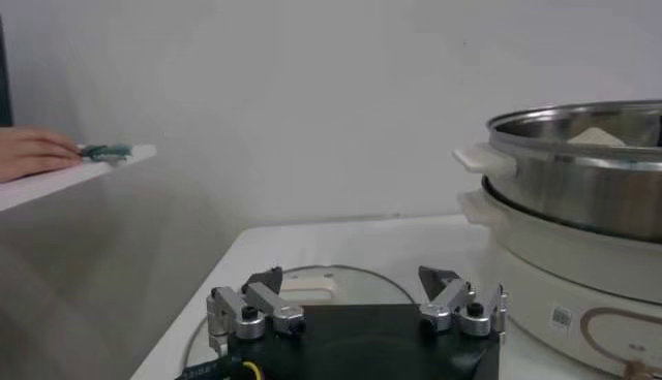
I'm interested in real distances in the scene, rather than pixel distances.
dist the point at (166, 306) to the point at (74, 49)? Answer: 0.596m
Which is nearer to the camera, would you say: the point at (391, 143) or the point at (307, 276)? Answer: The point at (307, 276)
Would the point at (593, 44) be farther from the viewpoint than the point at (166, 306)? Answer: Nope
distance the point at (391, 143) and the point at (182, 75) Answer: 0.423m
Measure how far the point at (307, 276) and the point at (461, 64) are from each other. Answer: 0.455m
Find the distance between the point at (461, 64) and the camera. Answer: 0.606m
